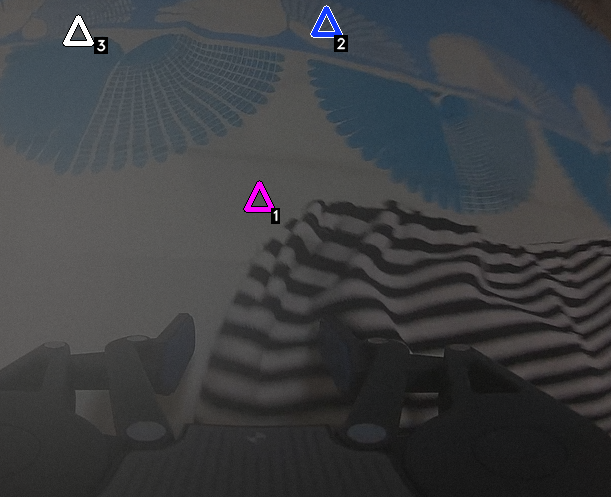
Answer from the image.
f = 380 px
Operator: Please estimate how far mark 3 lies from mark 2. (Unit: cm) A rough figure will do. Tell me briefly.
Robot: Best guess: 26 cm.
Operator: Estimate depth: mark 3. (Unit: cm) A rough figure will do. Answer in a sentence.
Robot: It's 27 cm away.
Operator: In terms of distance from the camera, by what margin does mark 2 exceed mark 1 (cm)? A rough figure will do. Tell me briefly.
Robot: About 12 cm further away.
